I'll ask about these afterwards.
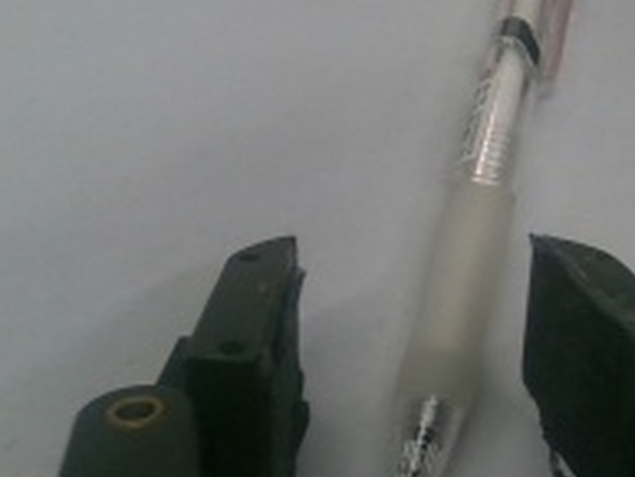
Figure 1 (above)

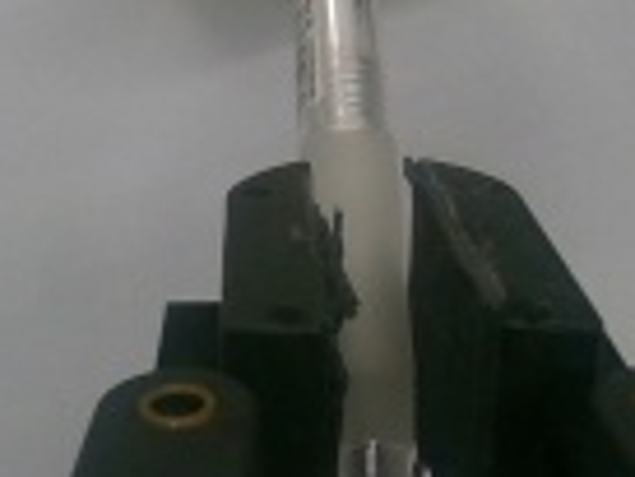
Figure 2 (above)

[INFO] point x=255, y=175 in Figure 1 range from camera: 130 millimetres
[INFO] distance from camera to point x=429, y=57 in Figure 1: 149 millimetres
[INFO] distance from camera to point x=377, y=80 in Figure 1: 145 millimetres
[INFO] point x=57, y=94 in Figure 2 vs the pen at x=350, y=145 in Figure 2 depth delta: 120 millimetres
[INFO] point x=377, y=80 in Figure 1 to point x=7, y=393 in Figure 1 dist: 89 millimetres
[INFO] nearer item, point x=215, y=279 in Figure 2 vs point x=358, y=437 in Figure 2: point x=358, y=437 in Figure 2
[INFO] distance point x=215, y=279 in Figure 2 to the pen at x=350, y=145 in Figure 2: 99 millimetres
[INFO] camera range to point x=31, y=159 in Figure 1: 130 millimetres
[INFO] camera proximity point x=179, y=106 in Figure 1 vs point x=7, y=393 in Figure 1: point x=7, y=393 in Figure 1
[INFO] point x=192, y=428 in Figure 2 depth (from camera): 71 millimetres
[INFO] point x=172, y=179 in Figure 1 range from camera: 129 millimetres
